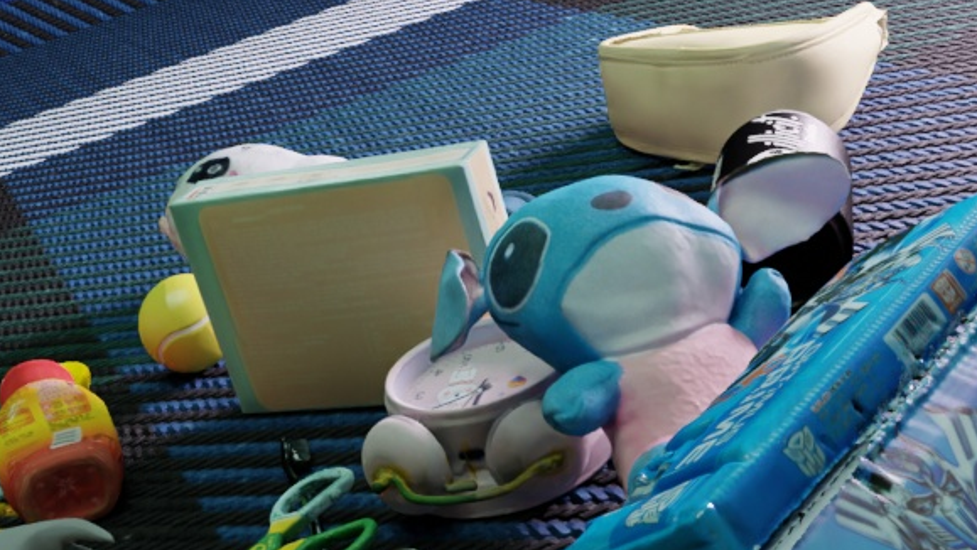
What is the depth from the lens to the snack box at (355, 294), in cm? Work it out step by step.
Edges: (161, 225), (501, 225)
True span across the line of sight ≈ 19.4 cm
Apparent span = 501 - 161 = 340 px
Focal length ≈ 1550 px
Distance = focal length × true span / apparent span = 1550 × 19.4 / 340 = 88.4 cm
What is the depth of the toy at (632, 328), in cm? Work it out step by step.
Edges: (541, 416), (731, 226)
True span across the line of sight ≈ 12.2 cm
Apparent span = √((731 - 541)² + (416 - 226)²) = 269 px
Distance = focal length × true span / apparent span = 1550 × 12.2 / 269 = 70.3 cm
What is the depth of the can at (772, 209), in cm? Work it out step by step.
Edges: (797, 110), (797, 308)
True span across the line of sight ≈ 11.4 cm
Apparent span = 308 - 110 = 198 px
Distance = focal length × true span / apparent span = 1550 × 11.4 / 198 = 89.2 cm
